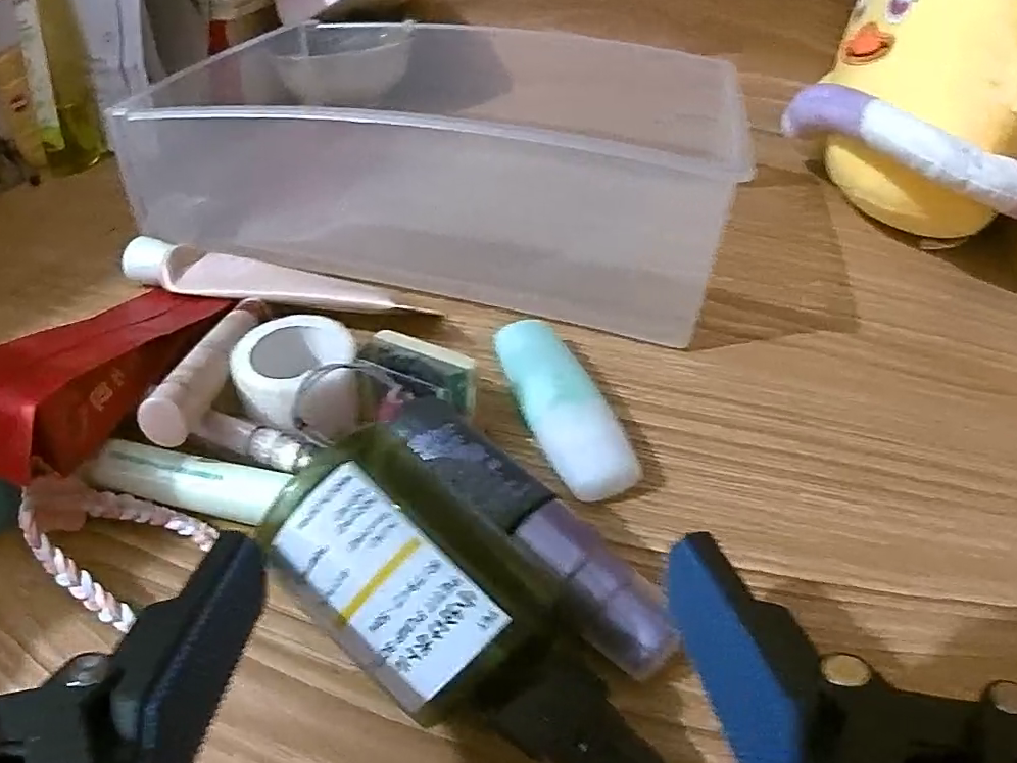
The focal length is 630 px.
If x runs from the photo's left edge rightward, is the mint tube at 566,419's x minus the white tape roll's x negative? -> no
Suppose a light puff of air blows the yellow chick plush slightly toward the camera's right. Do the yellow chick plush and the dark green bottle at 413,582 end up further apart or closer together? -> further apart
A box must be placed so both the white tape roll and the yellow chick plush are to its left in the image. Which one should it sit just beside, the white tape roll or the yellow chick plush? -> the yellow chick plush
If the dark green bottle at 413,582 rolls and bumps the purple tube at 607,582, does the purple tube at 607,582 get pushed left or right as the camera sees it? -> right
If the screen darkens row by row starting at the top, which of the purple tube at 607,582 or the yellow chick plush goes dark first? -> the yellow chick plush
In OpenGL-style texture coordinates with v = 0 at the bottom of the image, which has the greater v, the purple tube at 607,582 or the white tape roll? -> the white tape roll
